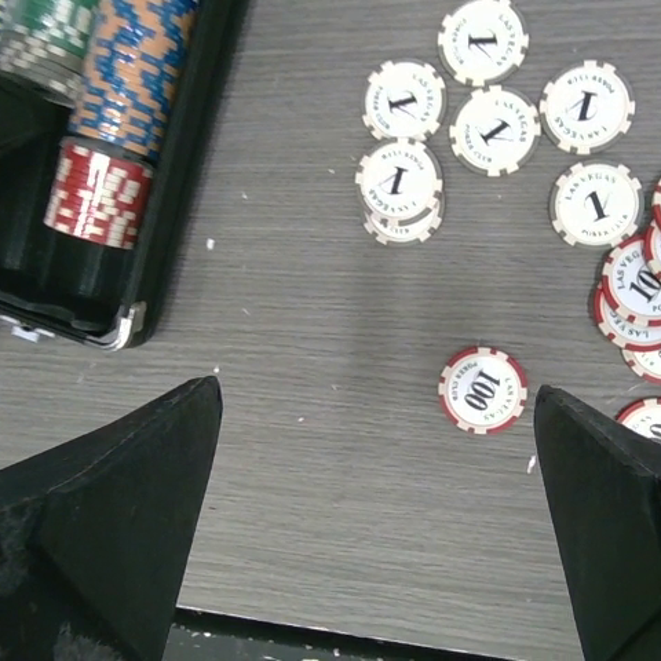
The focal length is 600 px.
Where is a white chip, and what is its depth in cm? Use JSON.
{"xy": [585, 102], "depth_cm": 25.6}
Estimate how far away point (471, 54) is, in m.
0.26
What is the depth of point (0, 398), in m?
0.32
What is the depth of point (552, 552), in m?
0.28
